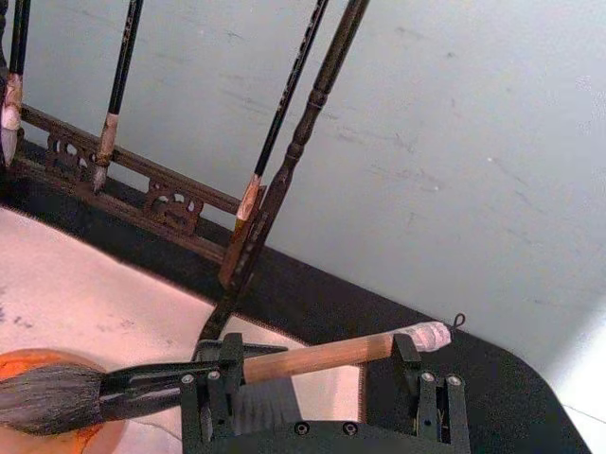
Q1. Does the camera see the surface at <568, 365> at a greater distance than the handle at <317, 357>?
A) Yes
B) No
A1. A

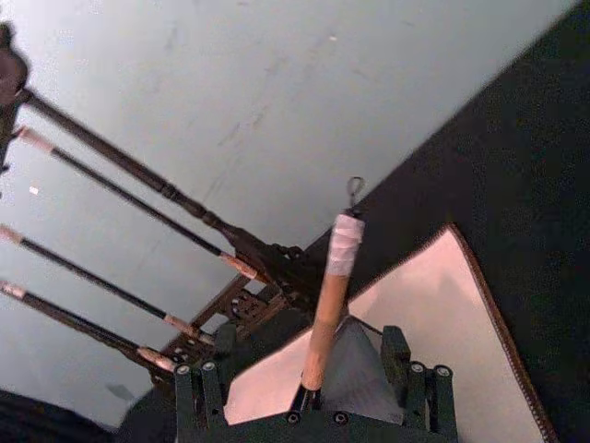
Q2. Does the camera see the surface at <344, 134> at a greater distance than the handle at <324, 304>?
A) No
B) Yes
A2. B

